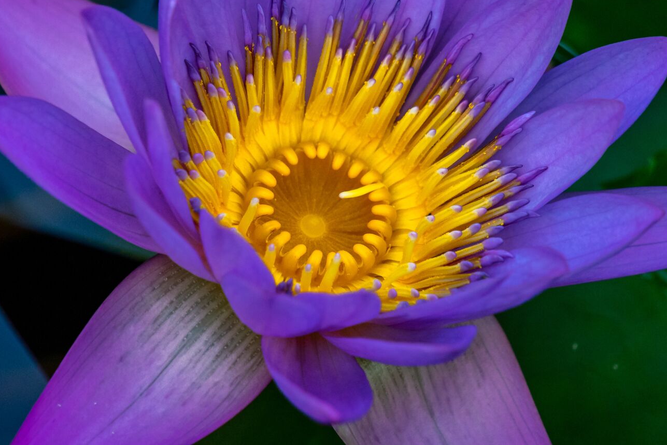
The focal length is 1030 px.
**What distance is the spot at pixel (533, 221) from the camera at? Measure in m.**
0.131

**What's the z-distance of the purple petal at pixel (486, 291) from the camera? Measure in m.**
0.108

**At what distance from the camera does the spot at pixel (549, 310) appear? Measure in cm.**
14.9

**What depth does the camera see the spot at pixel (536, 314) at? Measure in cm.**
14.9

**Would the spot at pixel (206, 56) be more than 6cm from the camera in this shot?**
yes

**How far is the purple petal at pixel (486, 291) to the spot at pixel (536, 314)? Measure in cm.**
4.4

